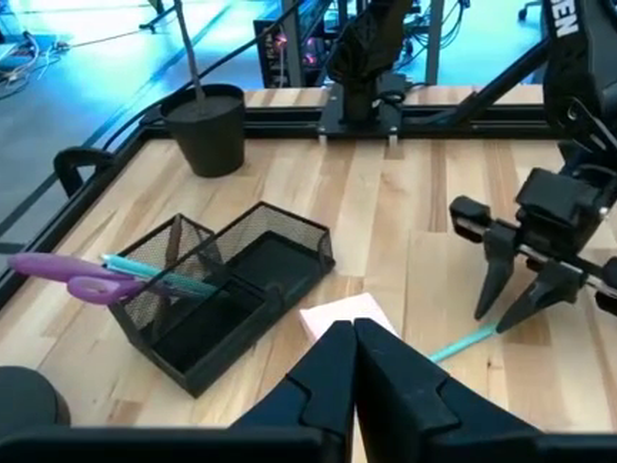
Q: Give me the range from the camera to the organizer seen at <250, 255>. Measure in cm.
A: Around 53.7 centimetres.
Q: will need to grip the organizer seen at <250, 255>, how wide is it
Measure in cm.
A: Something like 14.1 centimetres.
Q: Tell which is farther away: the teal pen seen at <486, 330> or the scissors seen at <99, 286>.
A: The teal pen.
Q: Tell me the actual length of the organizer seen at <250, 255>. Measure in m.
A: That's around 0.214 metres.
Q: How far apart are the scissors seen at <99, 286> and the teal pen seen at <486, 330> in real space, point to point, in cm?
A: Straight line: 33.9 centimetres.
